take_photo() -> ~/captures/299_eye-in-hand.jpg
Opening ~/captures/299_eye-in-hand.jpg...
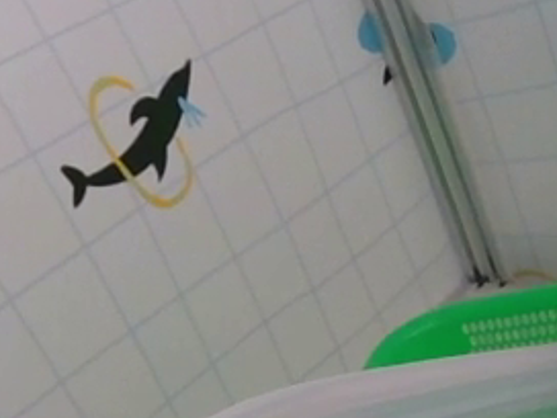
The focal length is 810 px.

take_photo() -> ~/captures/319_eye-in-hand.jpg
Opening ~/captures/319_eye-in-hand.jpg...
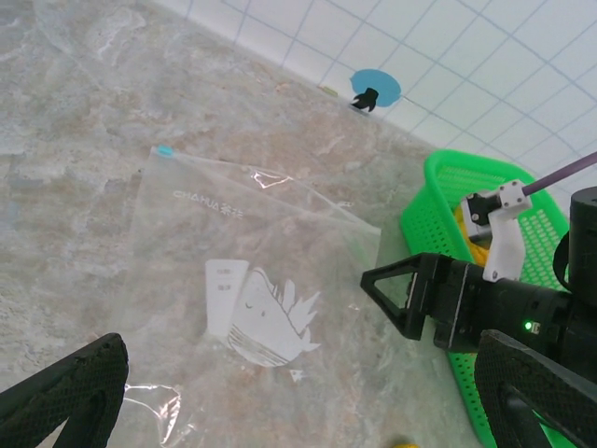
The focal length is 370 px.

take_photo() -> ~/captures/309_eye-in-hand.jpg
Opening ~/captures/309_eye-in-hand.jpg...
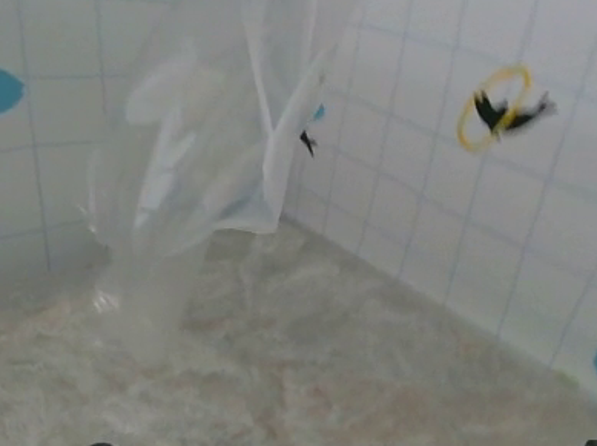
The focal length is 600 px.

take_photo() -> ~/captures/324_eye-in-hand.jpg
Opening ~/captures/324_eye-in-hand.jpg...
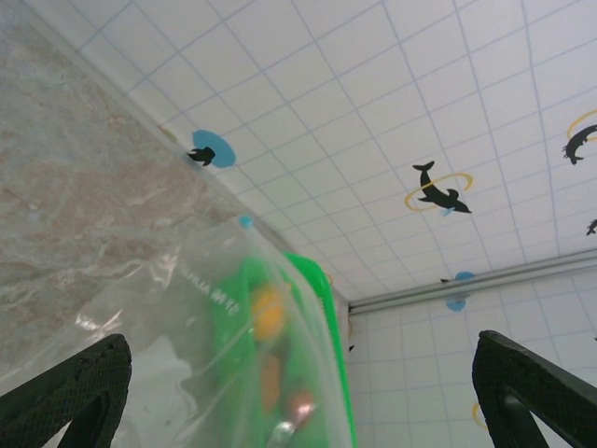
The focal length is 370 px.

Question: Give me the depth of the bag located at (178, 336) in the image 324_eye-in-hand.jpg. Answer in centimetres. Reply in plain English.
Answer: The camera is separated from the bag located at (178, 336) in the image 324_eye-in-hand.jpg by 46.4 cm.

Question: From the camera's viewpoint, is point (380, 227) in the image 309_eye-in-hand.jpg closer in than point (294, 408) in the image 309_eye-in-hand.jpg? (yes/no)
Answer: no

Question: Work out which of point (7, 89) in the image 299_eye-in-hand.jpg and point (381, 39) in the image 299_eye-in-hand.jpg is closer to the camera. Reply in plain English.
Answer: Between point (7, 89) in the image 299_eye-in-hand.jpg and point (381, 39) in the image 299_eye-in-hand.jpg, the one more in the foreground is point (7, 89) in the image 299_eye-in-hand.jpg.

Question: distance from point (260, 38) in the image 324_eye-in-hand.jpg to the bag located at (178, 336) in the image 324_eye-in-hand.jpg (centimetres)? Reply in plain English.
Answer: A string stretched from point (260, 38) in the image 324_eye-in-hand.jpg to the bag located at (178, 336) in the image 324_eye-in-hand.jpg would measure 40.3 cm.

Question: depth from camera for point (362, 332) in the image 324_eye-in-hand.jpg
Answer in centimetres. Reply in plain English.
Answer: The camera sees point (362, 332) in the image 324_eye-in-hand.jpg at a depth of 101.4 cm.

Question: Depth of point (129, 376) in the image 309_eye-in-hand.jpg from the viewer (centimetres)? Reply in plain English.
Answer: Point (129, 376) in the image 309_eye-in-hand.jpg lies at roughly 55.2 cm from the camera.

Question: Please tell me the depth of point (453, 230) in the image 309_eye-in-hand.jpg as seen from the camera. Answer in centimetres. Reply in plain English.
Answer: Point (453, 230) in the image 309_eye-in-hand.jpg sits 71.0 cm from the camera.

